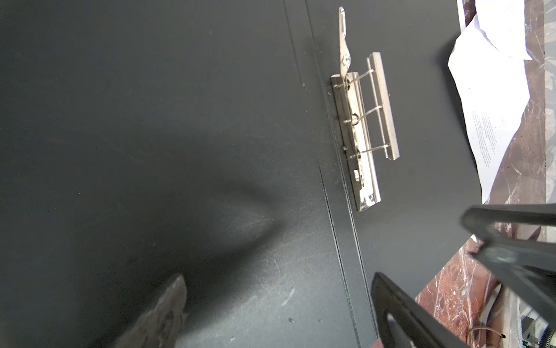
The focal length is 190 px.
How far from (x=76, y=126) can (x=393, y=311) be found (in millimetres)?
143

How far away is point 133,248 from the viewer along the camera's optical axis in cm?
8.6

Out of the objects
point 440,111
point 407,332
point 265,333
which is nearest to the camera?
point 407,332

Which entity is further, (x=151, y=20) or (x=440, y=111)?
(x=440, y=111)

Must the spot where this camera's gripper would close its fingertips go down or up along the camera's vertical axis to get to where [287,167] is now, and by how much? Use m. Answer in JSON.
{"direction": "up", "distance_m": 0.054}

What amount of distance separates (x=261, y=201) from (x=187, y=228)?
4.1 centimetres

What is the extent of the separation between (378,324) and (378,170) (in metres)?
0.109

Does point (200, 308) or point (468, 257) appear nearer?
point (200, 308)

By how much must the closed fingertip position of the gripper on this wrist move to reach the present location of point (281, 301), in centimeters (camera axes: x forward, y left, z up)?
(2.6, -0.3, -2.3)

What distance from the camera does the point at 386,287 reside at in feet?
0.266

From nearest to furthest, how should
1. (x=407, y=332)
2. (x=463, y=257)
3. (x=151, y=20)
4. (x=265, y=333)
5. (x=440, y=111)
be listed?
(x=407, y=332) → (x=151, y=20) → (x=265, y=333) → (x=440, y=111) → (x=463, y=257)

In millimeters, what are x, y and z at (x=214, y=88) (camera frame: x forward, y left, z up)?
(102, 33, 42)

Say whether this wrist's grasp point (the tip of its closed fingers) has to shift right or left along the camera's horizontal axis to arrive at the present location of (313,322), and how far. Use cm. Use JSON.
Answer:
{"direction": "right", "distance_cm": 2.6}

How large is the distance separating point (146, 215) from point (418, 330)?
11.2cm

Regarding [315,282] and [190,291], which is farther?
[315,282]

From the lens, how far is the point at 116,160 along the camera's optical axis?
0.274 ft

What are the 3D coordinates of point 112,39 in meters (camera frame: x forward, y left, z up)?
(0.083, 0.070, 0.054)

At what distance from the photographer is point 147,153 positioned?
0.089 meters

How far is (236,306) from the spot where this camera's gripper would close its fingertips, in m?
0.031

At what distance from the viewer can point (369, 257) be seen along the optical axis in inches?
6.27

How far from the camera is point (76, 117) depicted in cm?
7.8

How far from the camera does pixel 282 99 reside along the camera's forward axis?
0.121 m

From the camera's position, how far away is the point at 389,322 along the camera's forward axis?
0.265ft

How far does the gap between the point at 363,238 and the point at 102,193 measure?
0.545 ft

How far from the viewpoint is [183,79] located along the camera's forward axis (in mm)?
96

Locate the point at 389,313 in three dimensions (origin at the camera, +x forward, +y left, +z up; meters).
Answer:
(0.079, -0.046, -0.053)
